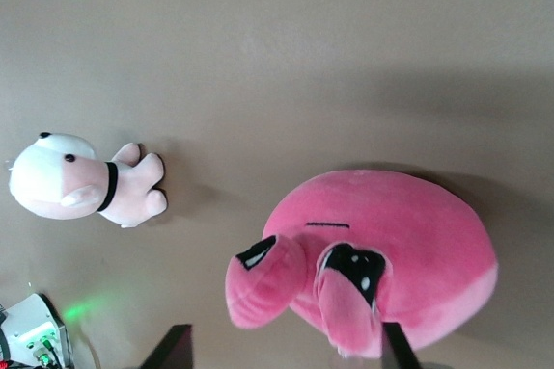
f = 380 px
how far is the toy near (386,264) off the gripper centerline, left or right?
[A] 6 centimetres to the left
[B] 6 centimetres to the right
[B] 6 centimetres to the right

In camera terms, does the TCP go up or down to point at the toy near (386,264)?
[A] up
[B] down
[A] up

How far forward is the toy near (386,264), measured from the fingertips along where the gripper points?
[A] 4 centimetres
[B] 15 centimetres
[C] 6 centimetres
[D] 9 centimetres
[C] 6 centimetres

